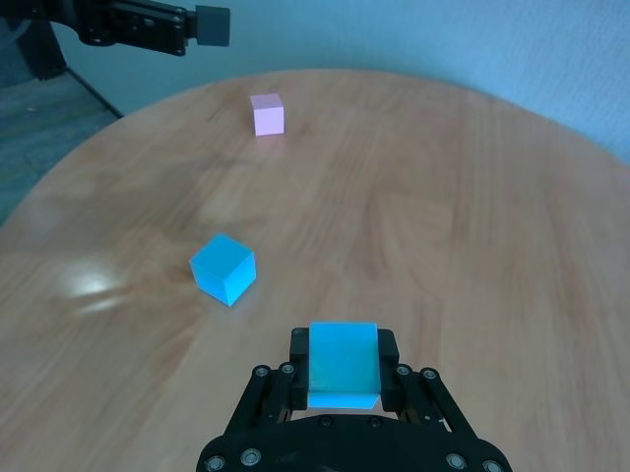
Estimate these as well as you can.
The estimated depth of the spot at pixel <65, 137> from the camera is 161.5 cm.
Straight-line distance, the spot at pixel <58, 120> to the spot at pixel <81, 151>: 166.2 cm.
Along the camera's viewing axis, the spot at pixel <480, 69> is 49.3 cm out.
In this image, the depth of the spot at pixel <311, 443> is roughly 9.9 cm.
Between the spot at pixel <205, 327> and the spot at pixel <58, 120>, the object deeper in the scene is the spot at pixel <58, 120>.
